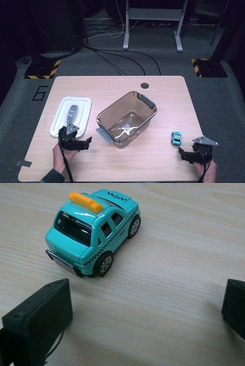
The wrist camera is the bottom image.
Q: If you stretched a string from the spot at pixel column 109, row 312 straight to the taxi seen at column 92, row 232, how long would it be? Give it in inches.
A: That's roughly 1.9 in.
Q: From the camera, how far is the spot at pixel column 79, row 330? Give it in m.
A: Close to 0.096 m.
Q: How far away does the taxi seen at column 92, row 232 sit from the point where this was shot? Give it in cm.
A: 9.1 cm.
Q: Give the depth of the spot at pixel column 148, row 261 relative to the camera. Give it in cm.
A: Estimated at 11.5 cm.
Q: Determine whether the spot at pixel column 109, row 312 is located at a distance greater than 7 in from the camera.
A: no
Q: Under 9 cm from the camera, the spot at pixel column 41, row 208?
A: no
